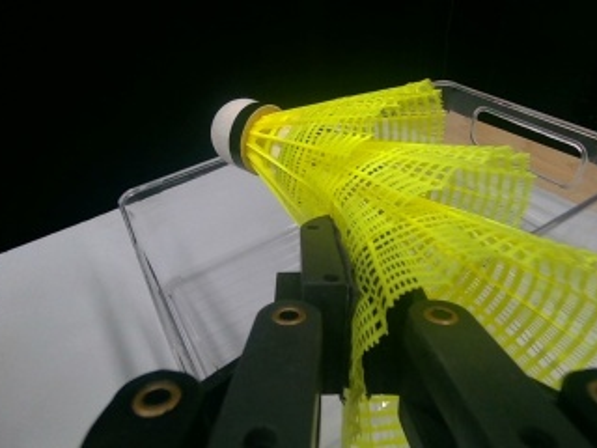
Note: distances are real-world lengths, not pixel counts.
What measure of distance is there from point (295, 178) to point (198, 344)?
0.526 feet

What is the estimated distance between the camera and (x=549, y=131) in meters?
0.257

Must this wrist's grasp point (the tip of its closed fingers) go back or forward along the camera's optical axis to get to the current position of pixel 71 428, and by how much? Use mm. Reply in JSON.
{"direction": "forward", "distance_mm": 98}

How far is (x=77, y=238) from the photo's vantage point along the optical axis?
332 millimetres

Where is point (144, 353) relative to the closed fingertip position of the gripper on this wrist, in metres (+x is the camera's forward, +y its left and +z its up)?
(0.129, 0.102, -0.070)

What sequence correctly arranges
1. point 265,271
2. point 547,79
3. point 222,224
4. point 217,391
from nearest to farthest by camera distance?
point 217,391 < point 265,271 < point 222,224 < point 547,79

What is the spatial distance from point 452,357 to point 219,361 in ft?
0.638

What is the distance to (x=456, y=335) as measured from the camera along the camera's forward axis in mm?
63

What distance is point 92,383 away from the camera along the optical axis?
0.751 ft

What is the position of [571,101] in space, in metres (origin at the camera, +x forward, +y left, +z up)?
(1.220, -0.840, 0.376)

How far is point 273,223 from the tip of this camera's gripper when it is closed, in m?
0.214

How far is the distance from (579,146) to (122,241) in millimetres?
327

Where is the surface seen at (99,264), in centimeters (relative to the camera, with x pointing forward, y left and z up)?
(30.5, 14.8, -3.0)

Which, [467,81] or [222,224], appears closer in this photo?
[222,224]

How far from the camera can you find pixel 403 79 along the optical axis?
3.809 feet

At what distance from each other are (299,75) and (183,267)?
74.3cm

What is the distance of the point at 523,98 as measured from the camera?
1.248m

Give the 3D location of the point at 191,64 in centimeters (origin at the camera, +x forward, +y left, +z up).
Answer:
(76.0, 20.0, 29.8)

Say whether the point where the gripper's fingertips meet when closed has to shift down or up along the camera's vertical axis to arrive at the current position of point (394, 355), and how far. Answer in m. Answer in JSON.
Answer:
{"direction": "down", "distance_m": 0.018}

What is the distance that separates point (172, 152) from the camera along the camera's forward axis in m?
0.809

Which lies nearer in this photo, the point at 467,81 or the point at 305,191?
the point at 305,191

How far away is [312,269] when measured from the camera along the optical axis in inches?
3.16

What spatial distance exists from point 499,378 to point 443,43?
1336 mm

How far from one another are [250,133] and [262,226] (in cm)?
17.9

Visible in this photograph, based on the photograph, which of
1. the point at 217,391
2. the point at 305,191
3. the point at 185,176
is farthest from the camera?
the point at 185,176

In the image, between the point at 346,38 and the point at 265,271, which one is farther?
the point at 346,38

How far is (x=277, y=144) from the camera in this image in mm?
131
